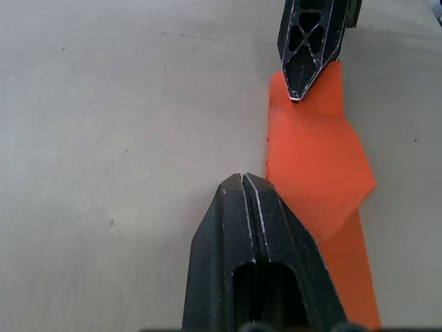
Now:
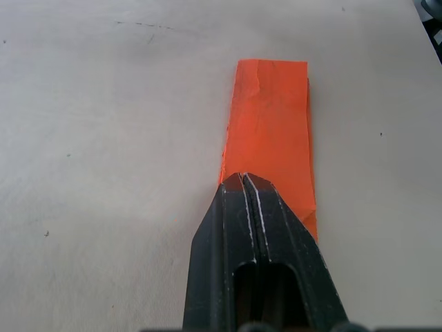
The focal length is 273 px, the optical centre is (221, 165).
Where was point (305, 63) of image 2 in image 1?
[339, 72]
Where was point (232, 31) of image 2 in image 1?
[268, 42]
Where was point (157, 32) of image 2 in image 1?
[199, 42]
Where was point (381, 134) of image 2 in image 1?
[416, 139]
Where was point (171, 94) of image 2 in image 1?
[217, 98]
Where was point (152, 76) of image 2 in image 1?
[197, 81]
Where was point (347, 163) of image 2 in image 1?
[386, 164]
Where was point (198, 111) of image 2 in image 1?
[243, 114]
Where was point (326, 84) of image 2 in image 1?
[360, 92]
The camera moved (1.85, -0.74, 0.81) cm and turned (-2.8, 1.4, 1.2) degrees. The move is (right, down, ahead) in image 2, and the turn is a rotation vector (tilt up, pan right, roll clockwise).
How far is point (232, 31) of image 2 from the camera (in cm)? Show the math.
Same point in image 1: (268, 42)
Lens distortion: small
Corrected for the turn = (268, 42) rotated by (2.8, -1.4, -1.2) degrees = (259, 25)
Shift in x = 259 - 232 = 27 px
Pixels from centre = 259 - 221 = 38 px
Depth = (focal length * move right - pixels from centre * move ahead) / shift = (273 * 1.85 - 38 * 0.81) / 27 = (505.05 - 30.78) / 27 = 474.27 / 27 = 17.6 cm
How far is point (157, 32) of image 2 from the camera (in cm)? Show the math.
Same point in image 1: (199, 42)
Lens distortion: small
Corrected for the turn = (199, 42) rotated by (2.8, -1.4, -1.2) degrees = (189, 26)
Shift in x = 189 - 157 = 32 px
Pixels from centre = 189 - 221 = -32 px
Depth = (focal length * move right - pixels from centre * move ahead) / shift = (273 * 1.85 - (-32) * 0.81) / 32 = (505.05 - (-25.92)) / 32 = 530.97 / 32 = 16.6 cm
